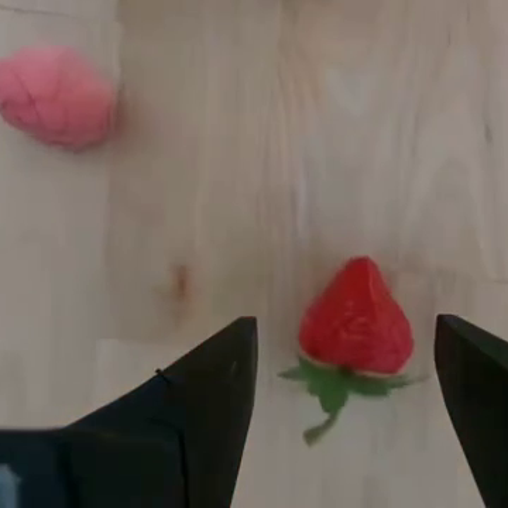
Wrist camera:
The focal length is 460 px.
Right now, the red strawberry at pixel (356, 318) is 1.1 centimeters from the gripper tips.
